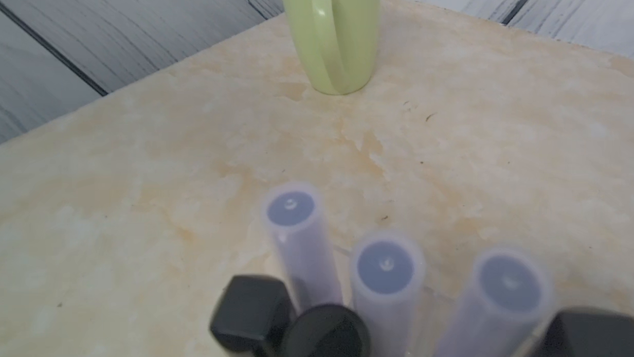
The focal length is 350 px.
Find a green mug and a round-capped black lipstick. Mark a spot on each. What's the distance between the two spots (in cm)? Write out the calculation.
Green mug: at (329, 21), depth ≈ 24.0 cm
Round-capped black lipstick: at (326, 353), depth ≈ 8.0 cm
Gap across the image ≈ 14.4 cm
Depth gap = 24.0 − 8.0 = 16.0 cm
Straight-line distance = √(gap across the image² + depth gap²) = √(14.4² + 16.0²) = 21.5 cm
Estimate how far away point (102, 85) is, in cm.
37.4
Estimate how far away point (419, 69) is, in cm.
31.6
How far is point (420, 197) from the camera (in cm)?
21.9
